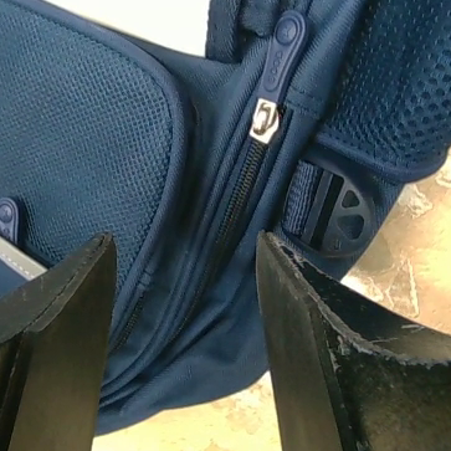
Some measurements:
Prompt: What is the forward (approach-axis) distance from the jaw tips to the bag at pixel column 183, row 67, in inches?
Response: 2.6 inches

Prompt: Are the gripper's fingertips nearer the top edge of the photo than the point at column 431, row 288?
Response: yes

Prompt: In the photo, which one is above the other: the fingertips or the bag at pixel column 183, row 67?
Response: the bag at pixel column 183, row 67

